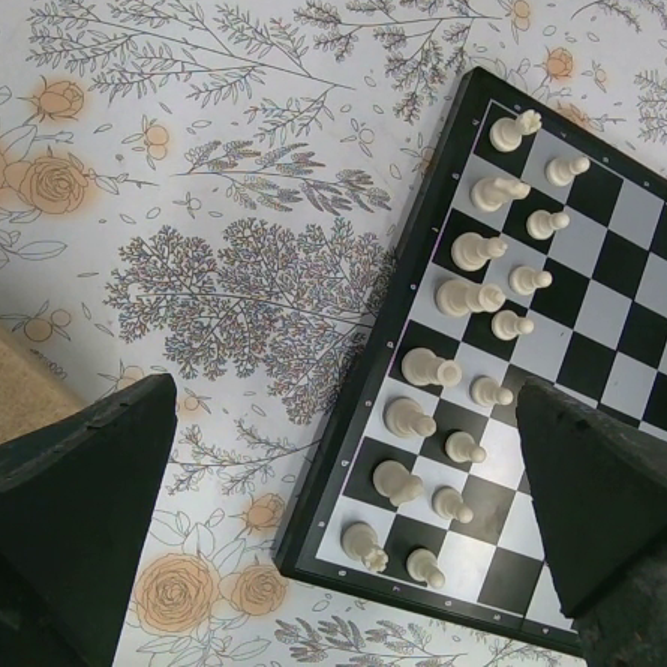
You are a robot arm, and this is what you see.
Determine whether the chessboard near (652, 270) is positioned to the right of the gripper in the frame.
yes
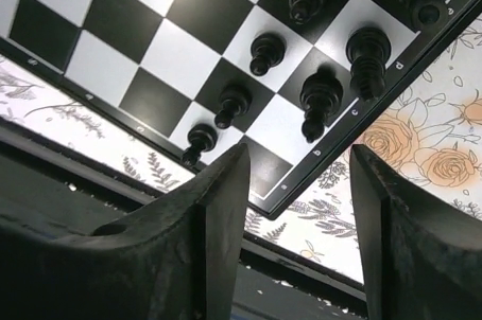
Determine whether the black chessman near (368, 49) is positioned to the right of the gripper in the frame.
yes
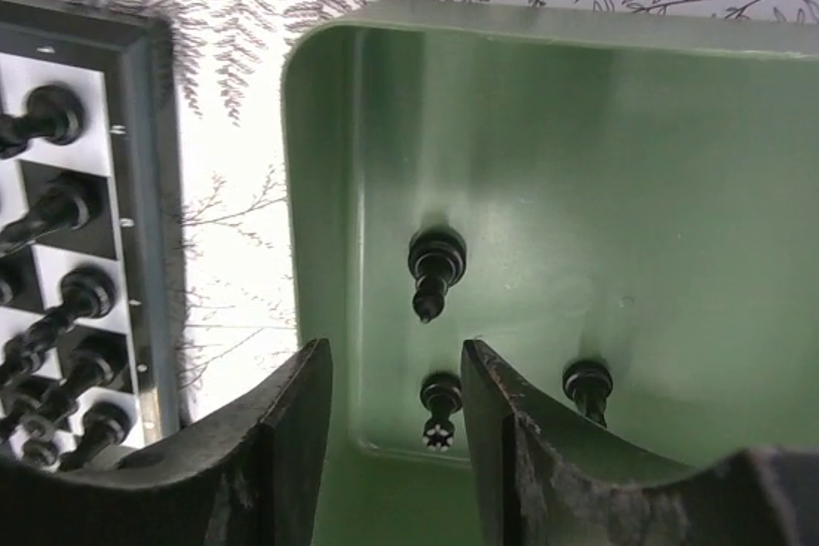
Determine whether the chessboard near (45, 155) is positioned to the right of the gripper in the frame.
no
